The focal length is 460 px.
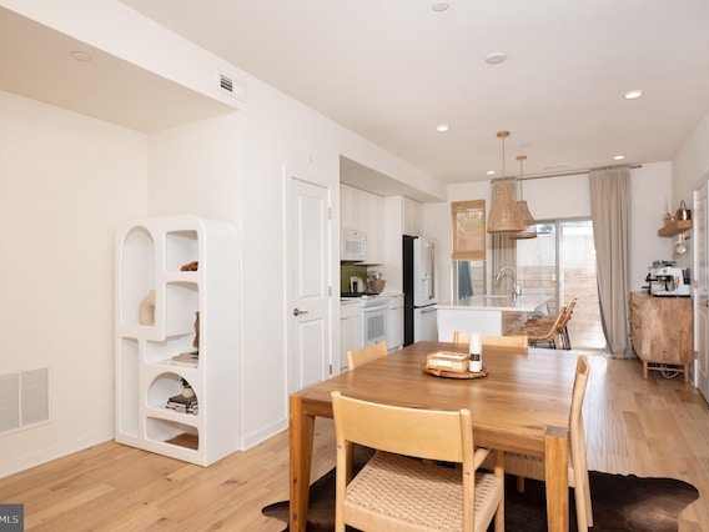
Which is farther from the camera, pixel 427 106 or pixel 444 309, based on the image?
pixel 444 309

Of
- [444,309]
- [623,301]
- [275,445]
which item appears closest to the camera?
[275,445]

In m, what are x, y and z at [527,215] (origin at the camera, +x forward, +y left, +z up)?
(5.33, -1.96, 0.57)

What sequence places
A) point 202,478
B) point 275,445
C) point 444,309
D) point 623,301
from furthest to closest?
point 623,301, point 444,309, point 275,445, point 202,478

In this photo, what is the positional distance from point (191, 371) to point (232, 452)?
0.64 metres

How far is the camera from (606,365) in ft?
19.5

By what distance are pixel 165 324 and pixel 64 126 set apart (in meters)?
1.52

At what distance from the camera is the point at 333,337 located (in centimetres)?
423

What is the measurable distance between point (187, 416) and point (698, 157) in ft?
17.1

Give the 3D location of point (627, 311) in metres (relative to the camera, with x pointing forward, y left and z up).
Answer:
(6.45, -3.71, -0.62)

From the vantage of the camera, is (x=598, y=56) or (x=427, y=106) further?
(x=427, y=106)

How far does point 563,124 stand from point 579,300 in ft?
10.8

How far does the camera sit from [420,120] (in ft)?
14.5

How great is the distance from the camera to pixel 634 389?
4772 millimetres

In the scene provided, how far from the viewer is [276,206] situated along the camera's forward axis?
355 cm

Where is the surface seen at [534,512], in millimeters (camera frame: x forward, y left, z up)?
(2305, -882, -1209)

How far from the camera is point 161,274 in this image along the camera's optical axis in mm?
3037

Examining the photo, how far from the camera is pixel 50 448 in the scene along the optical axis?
2.97 meters

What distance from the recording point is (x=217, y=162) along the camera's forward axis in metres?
3.26

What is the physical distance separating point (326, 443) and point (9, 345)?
84.2 inches

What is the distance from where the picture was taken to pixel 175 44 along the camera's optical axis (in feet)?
8.89

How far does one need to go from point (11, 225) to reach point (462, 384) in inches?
112
